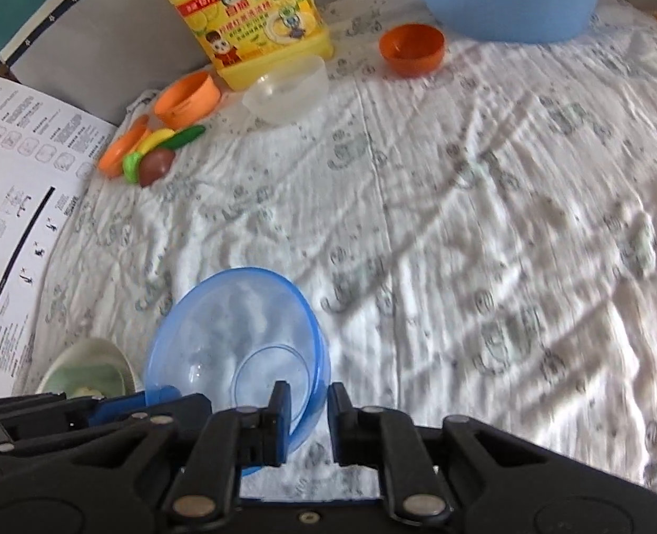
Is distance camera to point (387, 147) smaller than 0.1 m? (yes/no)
no
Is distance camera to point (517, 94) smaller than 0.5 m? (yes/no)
yes
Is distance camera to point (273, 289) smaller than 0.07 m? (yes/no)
no
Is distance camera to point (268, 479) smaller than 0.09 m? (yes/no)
no
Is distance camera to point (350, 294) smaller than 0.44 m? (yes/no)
yes
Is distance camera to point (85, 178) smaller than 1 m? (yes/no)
yes
